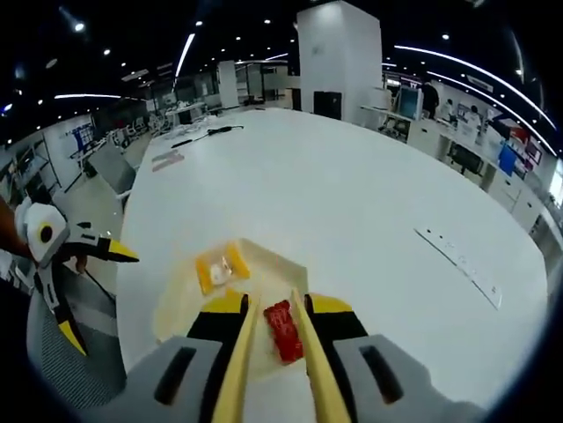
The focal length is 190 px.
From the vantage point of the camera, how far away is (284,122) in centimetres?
102.2

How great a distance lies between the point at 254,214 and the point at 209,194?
151 millimetres

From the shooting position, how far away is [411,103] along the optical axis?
144.3cm

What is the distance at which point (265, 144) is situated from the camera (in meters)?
0.708

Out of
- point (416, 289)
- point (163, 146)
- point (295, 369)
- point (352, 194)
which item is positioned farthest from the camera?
point (163, 146)

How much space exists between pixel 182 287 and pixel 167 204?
27.5 cm

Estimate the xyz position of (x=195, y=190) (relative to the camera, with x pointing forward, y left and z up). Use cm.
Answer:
(46.5, 22.4, 6.2)

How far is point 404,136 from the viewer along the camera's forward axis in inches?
87.44

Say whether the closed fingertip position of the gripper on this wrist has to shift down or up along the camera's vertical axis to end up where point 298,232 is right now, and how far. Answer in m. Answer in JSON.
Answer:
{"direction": "up", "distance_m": 0.022}

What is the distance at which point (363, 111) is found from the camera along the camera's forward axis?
238.9cm

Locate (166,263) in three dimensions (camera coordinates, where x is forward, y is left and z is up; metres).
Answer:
(0.284, 0.202, -0.089)

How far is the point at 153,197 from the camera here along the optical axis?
1.509 ft

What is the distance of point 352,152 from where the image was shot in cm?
62.2

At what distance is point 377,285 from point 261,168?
0.432m

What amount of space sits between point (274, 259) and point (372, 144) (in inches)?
28.14

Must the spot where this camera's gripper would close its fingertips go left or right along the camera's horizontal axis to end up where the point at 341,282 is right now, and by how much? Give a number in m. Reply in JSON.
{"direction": "right", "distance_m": 0.081}

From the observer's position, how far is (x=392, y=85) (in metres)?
4.223

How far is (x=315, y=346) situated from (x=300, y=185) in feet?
1.362

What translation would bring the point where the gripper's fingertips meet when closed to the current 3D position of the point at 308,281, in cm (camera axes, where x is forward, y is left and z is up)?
(8.9, -2.6, -2.8)

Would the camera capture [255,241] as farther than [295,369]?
Yes

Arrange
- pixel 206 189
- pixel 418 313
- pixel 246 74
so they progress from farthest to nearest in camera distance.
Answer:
pixel 246 74 > pixel 206 189 > pixel 418 313

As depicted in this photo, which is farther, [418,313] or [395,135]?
[395,135]

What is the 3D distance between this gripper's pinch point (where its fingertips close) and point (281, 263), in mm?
124

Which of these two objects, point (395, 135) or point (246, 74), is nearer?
point (395, 135)

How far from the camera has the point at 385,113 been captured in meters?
1.723

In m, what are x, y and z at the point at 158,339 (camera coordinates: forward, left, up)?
(0.174, 0.168, -0.177)

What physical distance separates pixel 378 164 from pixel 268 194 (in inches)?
15.49
